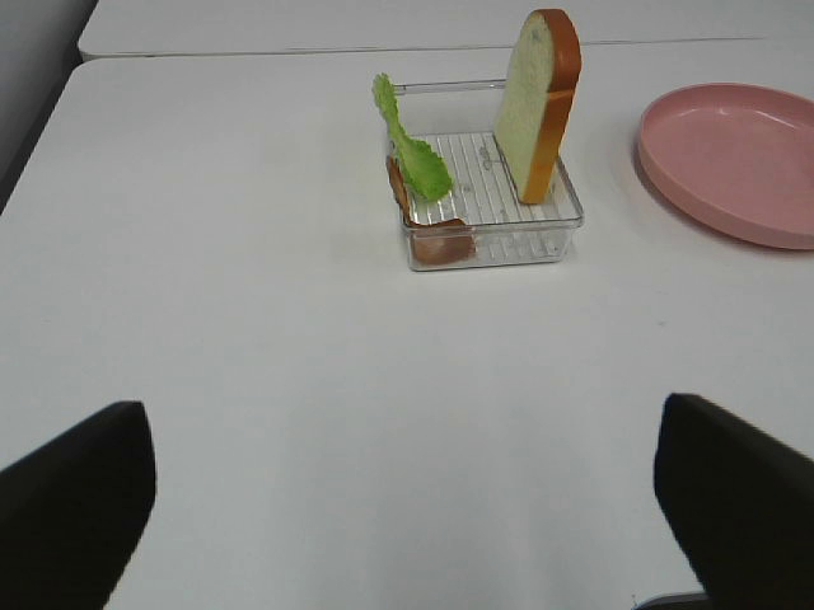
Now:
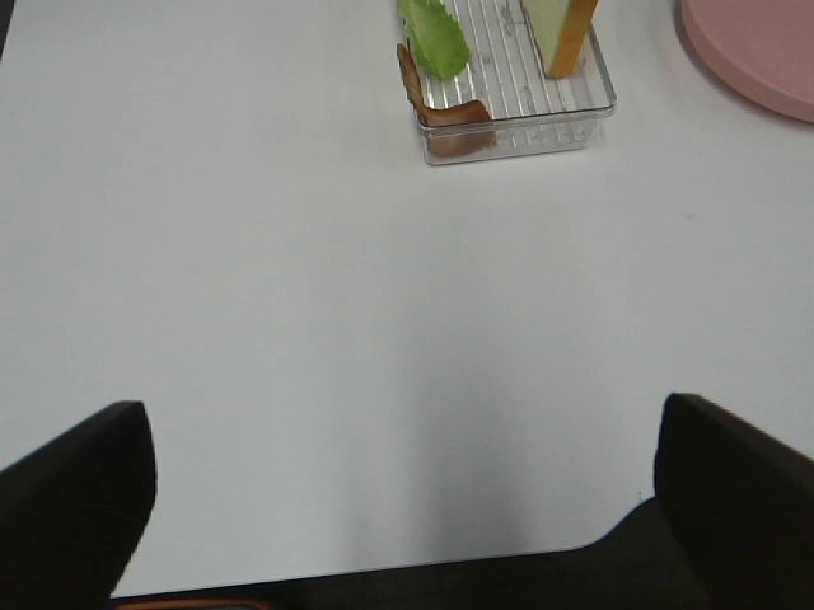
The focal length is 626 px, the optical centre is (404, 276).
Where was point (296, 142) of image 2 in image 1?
[290, 249]
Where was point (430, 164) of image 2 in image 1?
[414, 270]
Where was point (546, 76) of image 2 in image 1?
[520, 202]
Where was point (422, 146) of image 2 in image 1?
[407, 252]
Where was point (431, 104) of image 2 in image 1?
[416, 220]
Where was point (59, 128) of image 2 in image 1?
[68, 232]
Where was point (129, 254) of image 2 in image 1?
[117, 342]
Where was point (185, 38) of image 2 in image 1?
[196, 164]
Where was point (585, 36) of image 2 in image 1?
[554, 165]
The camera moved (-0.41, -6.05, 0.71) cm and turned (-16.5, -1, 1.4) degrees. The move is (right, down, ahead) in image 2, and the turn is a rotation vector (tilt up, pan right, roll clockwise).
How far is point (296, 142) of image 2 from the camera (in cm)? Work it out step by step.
Same point in image 1: (290, 249)
Lens distortion: small
With the camera's turn undone = (290, 249) rotated by (16.5, 1, -1.4) degrees = (292, 64)
Shift in y = 64 - 142 = -78 px
Pixels from centre = 64 - 276 = -212 px
Depth = (focal length × move down - pixels from centre × move ahead) / shift = (626 × (-6.05) - (-212) × 0.71) / (-78) = (-3787.3 - (-150.52)) / (-78) = -3636.78 / (-78) = 46.6 cm
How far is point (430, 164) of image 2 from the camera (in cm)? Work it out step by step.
Same point in image 1: (414, 270)
Lens distortion: small
With the camera's turn undone = (414, 270) rotated by (16.5, 1, -1.4) degrees = (423, 84)
Shift in y = 84 - 164 = -80 px
Pixels from centre = 84 - 276 = -192 px
Depth = (focal length × move down - pixels from centre × move ahead) / shift = (626 × (-6.05) - (-192) × 0.71) / (-80) = (-3787.3 - (-136.32)) / (-80) = -3650.98 / (-80) = 45.6 cm
